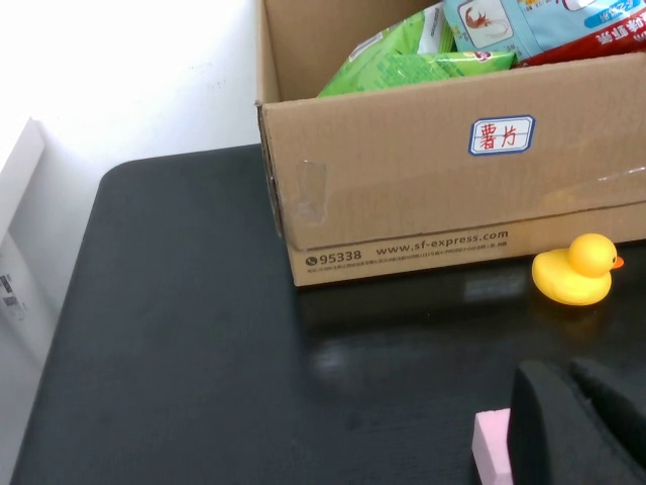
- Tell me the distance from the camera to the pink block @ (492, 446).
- 30.5 centimetres
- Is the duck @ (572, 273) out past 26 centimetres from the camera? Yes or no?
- yes
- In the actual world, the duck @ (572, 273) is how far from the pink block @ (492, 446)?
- 15.6 centimetres
